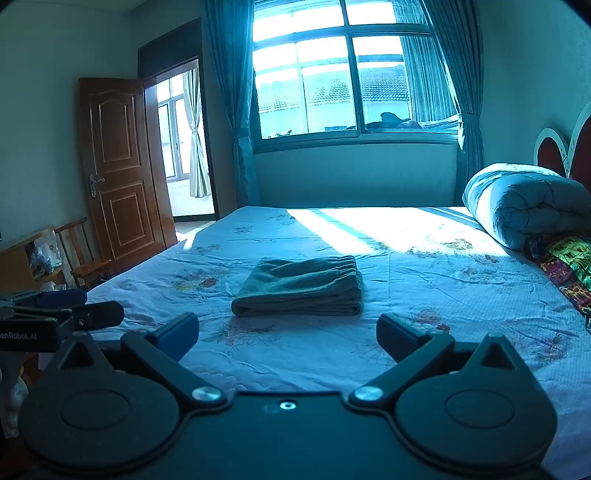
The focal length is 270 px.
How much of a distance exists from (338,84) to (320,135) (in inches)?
19.49

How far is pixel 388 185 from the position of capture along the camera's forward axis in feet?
6.08

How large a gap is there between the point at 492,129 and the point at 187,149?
13.183 feet

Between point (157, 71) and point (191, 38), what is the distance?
48.0 centimetres

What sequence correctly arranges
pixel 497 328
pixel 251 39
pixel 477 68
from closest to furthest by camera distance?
pixel 497 328, pixel 477 68, pixel 251 39

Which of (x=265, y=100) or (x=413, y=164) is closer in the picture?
(x=413, y=164)

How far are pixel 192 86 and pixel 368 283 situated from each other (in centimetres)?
409.3

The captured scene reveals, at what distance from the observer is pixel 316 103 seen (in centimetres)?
200.8

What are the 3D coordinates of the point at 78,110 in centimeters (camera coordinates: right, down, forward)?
(-181.3, -122.9, 160.5)

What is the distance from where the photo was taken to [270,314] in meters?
0.61

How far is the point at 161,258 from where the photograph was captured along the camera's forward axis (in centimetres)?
102.7

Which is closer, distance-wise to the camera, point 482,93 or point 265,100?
point 482,93

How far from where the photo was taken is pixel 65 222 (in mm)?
1651

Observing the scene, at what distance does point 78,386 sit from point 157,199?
290.9 cm

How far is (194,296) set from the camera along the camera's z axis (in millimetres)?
742

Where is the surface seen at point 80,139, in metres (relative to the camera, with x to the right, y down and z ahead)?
(-1.744, -0.946, 1.664)

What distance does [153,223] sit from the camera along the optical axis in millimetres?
2537

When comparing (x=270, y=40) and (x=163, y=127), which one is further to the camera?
(x=163, y=127)

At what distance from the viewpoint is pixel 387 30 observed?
1.49 metres

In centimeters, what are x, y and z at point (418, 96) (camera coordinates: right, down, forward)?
(111.6, -135.4, 190.9)

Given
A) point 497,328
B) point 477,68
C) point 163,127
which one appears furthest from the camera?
point 163,127

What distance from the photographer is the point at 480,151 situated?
4.879 ft

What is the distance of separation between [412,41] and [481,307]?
2441mm
